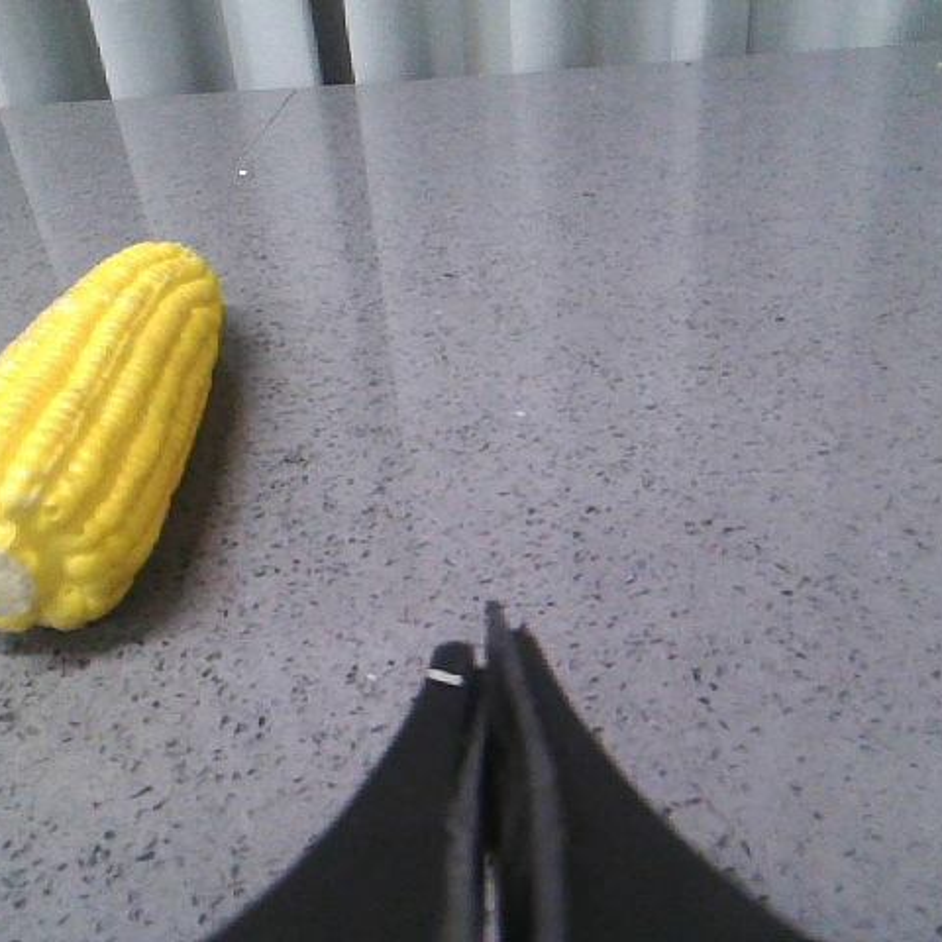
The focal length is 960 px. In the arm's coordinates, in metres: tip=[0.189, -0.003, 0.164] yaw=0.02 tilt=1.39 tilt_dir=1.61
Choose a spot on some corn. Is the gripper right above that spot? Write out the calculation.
Corn: pixel (73, 438)
Spot straight below the gripper: below the image
Gap right in the image ~ -0.087 m
Gap up in the image ~ 0.092 m
Image right, in the arm's axes = (cos(yaw), sin(yaw)) = (cos(0.02), sin(0.02)) = (1.000, 0.020)
Image up, in the arm's axes = (-sin(yaw), cos(yaw)) = (-0.020, 1.000)
Move = gap right * image right + gap up * image up = -0.087 * (1.000, 0.020) + 0.092 * (-0.020, 1.000) = (-0.089, 0.090) m
Target = tip + move = (0.189, -0.003) + (-0.089, 0.090) = (0.100, 0.087) m
Distance to move = sqrt((-0.089)**2 + 0.090**2) = 0.127 m
Lined up (within 0.02 m)? 0.127 >= 0.02, so no
